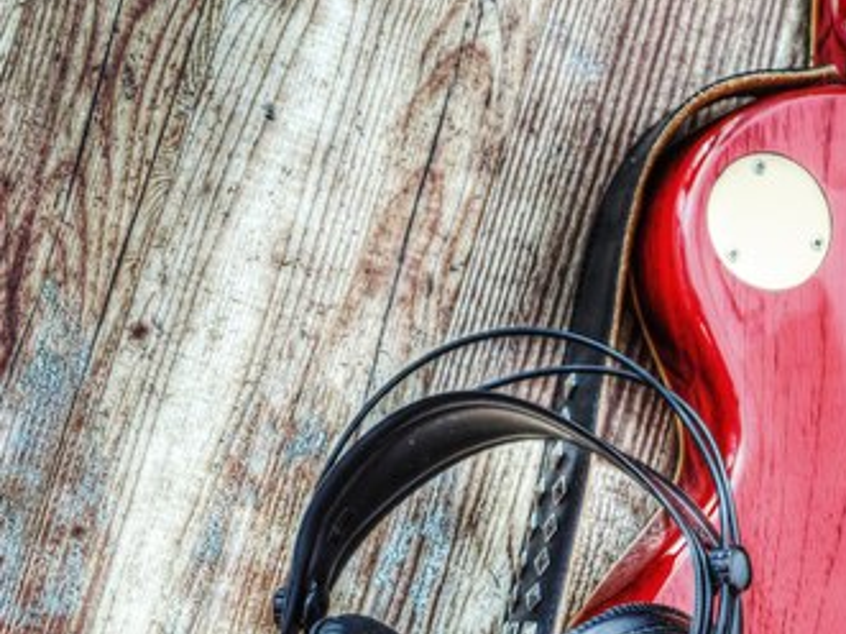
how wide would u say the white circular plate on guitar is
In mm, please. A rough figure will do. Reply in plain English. That'd be about 51 millimeters.
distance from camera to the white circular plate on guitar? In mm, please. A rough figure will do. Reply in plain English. The white circular plate on guitar sits about 850 millimeters away.
